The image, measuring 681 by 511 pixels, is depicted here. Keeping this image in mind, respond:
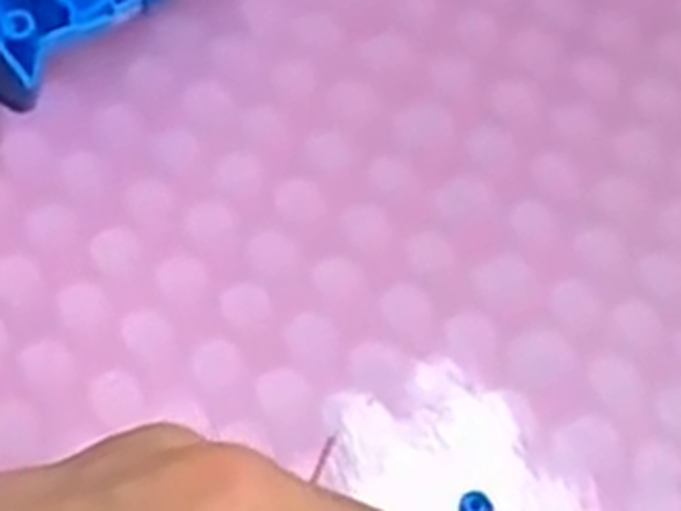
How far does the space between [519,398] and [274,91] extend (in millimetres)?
96

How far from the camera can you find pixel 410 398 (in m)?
0.350

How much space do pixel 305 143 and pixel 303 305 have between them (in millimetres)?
45

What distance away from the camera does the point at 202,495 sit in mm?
210

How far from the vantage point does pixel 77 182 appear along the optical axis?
1.185ft

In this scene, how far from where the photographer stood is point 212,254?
359mm

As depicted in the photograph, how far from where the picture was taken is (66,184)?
0.360 m

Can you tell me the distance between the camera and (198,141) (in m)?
0.373

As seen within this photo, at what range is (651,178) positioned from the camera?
39.0cm

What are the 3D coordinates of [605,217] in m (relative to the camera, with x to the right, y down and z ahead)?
(0.064, -0.009, 0.384)

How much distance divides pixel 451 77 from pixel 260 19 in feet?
0.166

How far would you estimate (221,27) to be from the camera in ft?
1.280

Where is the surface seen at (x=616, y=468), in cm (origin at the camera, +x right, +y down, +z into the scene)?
(6.0, 4.7, 35.2)

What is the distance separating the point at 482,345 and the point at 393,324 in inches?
0.82

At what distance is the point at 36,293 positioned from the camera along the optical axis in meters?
0.345

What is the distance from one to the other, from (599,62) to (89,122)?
0.132 meters

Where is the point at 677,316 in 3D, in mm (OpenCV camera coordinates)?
(78, 14, 374)
